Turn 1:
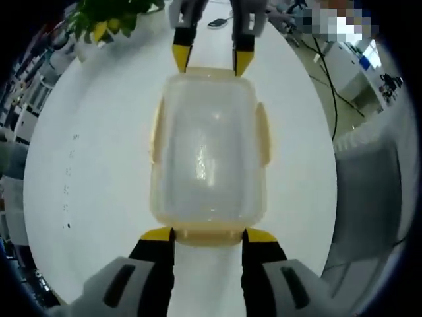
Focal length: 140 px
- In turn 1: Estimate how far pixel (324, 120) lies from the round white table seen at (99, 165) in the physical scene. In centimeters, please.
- around 49.6 cm
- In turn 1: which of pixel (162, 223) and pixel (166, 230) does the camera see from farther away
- pixel (162, 223)
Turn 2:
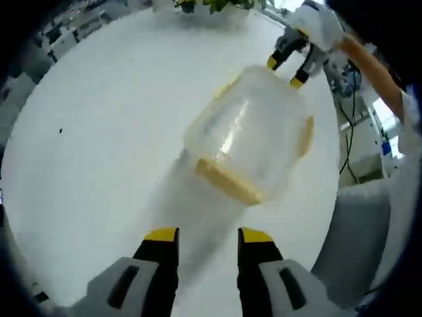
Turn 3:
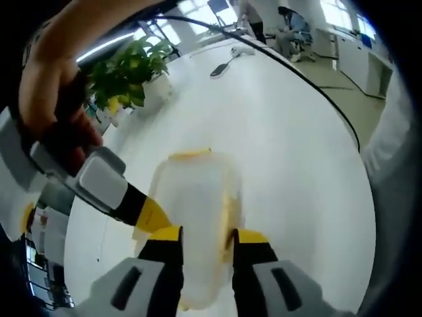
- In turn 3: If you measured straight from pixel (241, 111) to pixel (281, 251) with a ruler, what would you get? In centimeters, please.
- around 27.8 cm
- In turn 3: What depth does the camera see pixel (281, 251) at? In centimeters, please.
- around 13.0 cm
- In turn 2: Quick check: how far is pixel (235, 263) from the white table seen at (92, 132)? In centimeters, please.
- around 29.2 cm
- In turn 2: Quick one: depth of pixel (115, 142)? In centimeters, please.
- around 16.6 cm
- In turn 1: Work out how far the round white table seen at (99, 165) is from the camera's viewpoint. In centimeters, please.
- around 20.2 cm
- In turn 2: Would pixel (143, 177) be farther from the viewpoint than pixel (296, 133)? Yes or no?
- no
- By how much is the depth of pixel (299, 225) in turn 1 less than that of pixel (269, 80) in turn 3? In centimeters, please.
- 13.3 cm
